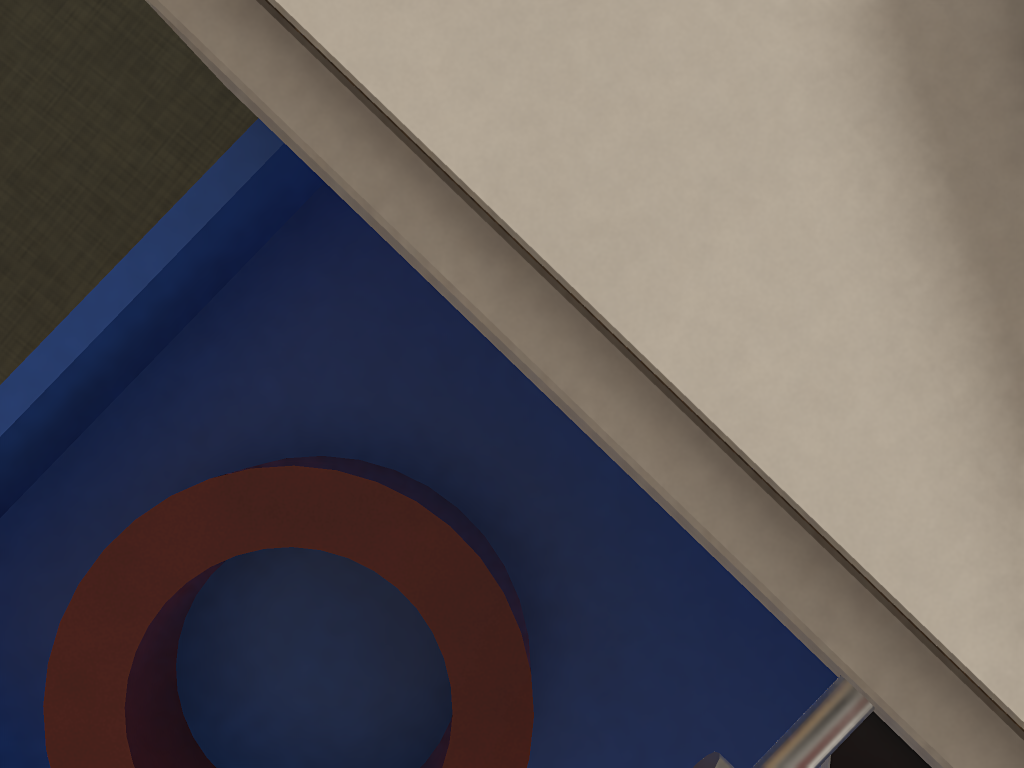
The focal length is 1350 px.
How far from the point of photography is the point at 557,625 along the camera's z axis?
0.362 metres

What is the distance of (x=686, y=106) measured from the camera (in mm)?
188

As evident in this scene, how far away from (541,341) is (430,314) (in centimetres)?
16.6

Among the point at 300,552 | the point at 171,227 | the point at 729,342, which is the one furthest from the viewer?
the point at 300,552

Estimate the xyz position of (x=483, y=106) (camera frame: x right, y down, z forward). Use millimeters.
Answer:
(-4, -38, 188)

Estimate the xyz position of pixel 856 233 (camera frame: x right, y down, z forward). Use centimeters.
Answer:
(4.8, -2.1, 18.8)

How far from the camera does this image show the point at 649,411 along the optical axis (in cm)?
19.9

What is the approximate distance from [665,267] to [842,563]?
52 mm

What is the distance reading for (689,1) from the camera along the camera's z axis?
0.617ft

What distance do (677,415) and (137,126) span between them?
50.3 centimetres

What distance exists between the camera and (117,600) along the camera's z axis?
314mm

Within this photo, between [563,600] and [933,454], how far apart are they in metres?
0.186

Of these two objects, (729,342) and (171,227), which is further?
(171,227)

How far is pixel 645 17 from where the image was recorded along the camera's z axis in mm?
188

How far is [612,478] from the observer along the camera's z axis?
14.26 inches

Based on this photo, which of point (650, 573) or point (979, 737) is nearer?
point (979, 737)

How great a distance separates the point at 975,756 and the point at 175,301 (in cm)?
21.6

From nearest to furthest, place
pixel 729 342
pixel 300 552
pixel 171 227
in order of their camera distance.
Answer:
pixel 729 342
pixel 171 227
pixel 300 552

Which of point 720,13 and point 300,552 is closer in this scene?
point 720,13

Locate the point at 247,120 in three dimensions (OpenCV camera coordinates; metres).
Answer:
(-0.125, -0.125, 0.641)

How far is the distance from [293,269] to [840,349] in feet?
0.672

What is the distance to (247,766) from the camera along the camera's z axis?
0.362 meters

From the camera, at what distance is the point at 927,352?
0.188 m
